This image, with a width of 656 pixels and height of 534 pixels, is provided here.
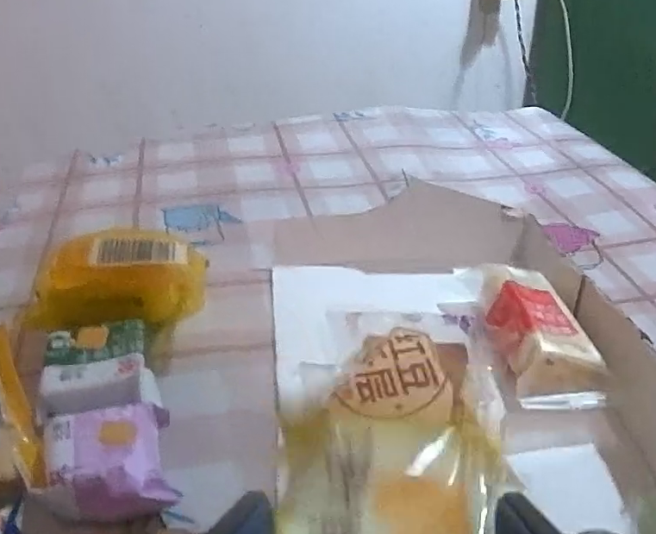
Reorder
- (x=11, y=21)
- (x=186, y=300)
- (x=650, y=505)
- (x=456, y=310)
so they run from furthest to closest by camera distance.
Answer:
1. (x=11, y=21)
2. (x=456, y=310)
3. (x=186, y=300)
4. (x=650, y=505)

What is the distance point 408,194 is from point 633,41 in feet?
2.39

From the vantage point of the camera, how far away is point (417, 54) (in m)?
1.15

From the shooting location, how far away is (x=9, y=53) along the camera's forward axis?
3.033 ft

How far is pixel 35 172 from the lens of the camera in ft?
1.74

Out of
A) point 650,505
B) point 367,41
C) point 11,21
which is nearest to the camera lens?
point 650,505

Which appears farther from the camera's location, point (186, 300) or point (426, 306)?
point (426, 306)

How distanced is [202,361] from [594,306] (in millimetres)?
199

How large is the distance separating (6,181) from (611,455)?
0.51 metres

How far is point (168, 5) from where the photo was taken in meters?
0.98

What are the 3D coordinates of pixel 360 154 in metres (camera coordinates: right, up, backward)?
(0.027, 0.098, -0.557)

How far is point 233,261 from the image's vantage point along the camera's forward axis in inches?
15.80

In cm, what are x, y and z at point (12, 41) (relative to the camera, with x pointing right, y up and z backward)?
(-51.5, 37.9, -91.8)

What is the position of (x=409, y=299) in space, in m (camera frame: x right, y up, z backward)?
(0.046, -0.019, -0.366)

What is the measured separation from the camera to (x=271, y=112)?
112.9 cm

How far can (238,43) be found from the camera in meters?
1.05

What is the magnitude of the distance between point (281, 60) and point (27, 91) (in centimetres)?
43.6

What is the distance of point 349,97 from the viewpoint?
115.6 cm

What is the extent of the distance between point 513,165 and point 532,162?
0.075 feet

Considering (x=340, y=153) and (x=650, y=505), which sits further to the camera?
(x=340, y=153)

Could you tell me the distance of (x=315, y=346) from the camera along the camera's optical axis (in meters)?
0.33

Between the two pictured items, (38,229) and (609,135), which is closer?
(38,229)

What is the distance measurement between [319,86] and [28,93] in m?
0.51
